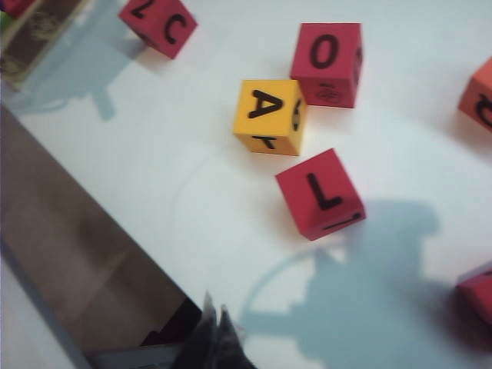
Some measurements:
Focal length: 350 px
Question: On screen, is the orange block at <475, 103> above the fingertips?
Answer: Yes.

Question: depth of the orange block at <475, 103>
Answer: Approximately 26.6 cm.

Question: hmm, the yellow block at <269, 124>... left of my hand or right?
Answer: Right.

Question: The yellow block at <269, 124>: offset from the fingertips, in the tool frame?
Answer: Right: 2.0 cm, down: 2.8 cm, forward: 20.9 cm.

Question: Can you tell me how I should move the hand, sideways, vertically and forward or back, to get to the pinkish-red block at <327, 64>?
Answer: Right: 6.6 cm, up: 1.5 cm, forward: 23.1 cm.

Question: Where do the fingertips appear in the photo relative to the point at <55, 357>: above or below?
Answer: Above.

